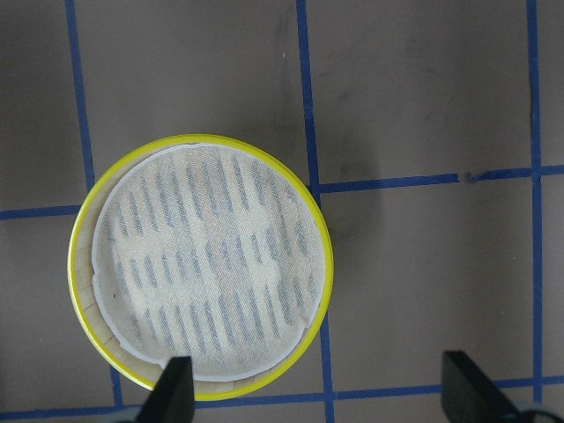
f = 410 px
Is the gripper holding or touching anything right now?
No, the dark gripper fingers at the bottom of the photo appear to be empty.

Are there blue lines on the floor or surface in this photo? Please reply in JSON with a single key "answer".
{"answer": "yes"}

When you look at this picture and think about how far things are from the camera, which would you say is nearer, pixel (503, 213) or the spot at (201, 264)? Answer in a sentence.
Of the two, pixel (503, 213) and the spot at (201, 264), the one nearest the camera is the spot at (201, 264).

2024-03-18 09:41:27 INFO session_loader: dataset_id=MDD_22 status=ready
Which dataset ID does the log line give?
MDD_22

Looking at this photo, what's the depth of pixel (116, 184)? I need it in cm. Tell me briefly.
Along the camera's viewing axis, pixel (116, 184) is 35.0 centimeters out.

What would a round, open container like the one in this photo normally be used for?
It is normally used for holding or carrying things.

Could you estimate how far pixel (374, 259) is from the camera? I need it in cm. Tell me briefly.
Pixel (374, 259) has a depth from the camera of 45.2 centimeters.

